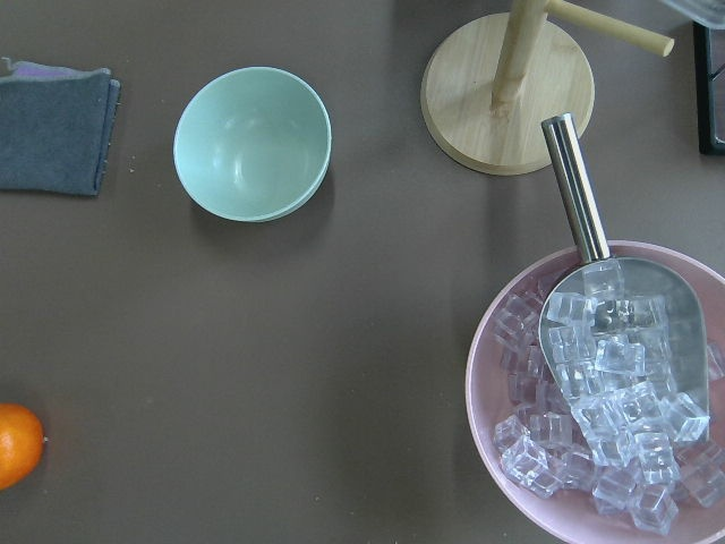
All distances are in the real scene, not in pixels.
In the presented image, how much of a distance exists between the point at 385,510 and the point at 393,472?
0.031 metres

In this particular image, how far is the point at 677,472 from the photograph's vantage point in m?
0.337

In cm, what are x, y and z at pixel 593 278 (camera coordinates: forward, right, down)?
(34.8, 15.2, 0.5)

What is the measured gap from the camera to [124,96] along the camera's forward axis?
0.520 m

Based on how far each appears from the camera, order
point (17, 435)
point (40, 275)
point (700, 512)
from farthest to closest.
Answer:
1. point (40, 275)
2. point (17, 435)
3. point (700, 512)

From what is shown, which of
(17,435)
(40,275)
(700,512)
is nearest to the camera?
(700,512)

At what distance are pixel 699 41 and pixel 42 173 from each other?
61.4cm

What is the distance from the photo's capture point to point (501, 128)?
458 millimetres

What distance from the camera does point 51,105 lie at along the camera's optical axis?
517mm

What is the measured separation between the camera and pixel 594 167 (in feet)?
1.494

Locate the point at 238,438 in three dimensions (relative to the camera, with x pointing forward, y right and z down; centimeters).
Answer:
(45.4, -10.9, 14.5)

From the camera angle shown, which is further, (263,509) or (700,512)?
(263,509)

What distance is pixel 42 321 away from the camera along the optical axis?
492 millimetres

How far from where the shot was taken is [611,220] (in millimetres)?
446

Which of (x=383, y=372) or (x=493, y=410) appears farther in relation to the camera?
(x=383, y=372)

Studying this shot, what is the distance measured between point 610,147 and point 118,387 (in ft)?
1.593

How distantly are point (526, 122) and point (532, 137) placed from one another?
0.015 metres

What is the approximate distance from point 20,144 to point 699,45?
0.637 meters

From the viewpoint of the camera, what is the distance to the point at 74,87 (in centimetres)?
51.6

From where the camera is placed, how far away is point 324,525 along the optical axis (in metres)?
0.435

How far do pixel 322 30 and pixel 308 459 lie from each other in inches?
15.65

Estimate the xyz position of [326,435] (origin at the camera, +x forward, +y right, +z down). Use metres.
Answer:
(0.446, -0.032, 0.141)

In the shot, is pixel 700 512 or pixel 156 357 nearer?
pixel 700 512
